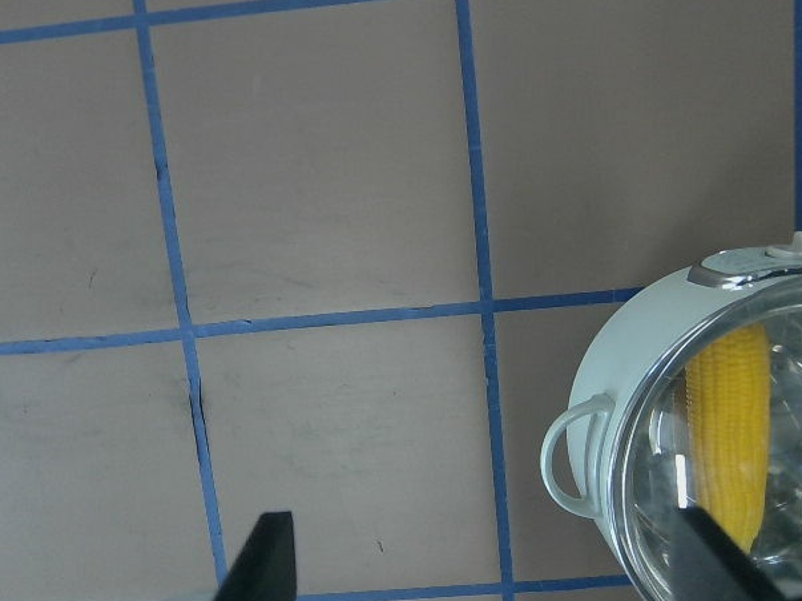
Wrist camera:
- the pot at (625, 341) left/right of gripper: right
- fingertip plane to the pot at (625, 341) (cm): 23.7
